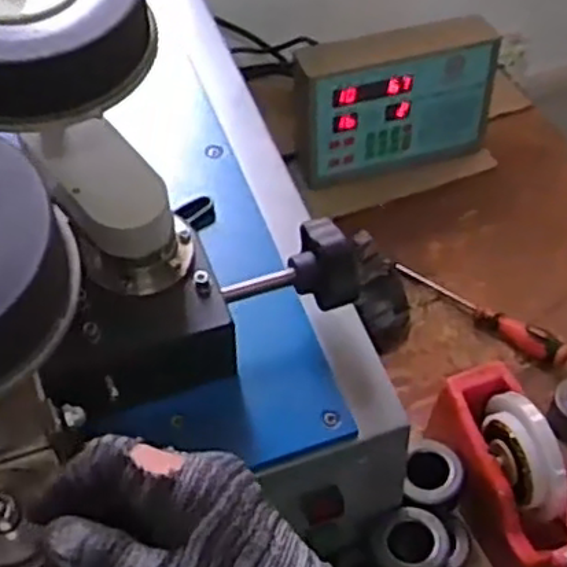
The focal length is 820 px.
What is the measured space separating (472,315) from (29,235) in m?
0.571

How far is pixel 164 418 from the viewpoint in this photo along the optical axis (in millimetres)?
562

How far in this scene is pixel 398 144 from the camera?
3.230 feet

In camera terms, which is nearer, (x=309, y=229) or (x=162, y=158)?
(x=309, y=229)

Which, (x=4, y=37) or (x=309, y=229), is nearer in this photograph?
(x=4, y=37)

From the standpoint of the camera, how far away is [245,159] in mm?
706

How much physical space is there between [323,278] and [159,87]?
0.897ft

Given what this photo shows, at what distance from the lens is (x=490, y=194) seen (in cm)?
99.0

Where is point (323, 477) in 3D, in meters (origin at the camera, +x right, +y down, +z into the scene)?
(0.029, 0.142, 0.591)

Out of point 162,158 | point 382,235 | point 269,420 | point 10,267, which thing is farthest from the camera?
point 382,235

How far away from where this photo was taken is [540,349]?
781 millimetres

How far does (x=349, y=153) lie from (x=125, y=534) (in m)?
0.701

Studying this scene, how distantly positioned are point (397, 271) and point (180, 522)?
1.881ft

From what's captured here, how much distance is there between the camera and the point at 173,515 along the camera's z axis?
31.8cm

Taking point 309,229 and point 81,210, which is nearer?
point 81,210

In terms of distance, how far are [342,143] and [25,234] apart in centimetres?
63.4

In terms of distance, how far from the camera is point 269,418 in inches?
22.09

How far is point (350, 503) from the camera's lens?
0.608m

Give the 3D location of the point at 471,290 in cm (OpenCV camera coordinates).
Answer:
(20.5, 0.8, 89.1)

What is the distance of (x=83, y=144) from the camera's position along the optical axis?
533 mm

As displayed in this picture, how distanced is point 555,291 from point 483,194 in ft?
0.505

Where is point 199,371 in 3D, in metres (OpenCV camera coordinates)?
(-0.058, 0.062, 0.575)

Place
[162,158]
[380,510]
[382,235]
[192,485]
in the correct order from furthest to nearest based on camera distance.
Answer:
[382,235] → [162,158] → [380,510] → [192,485]
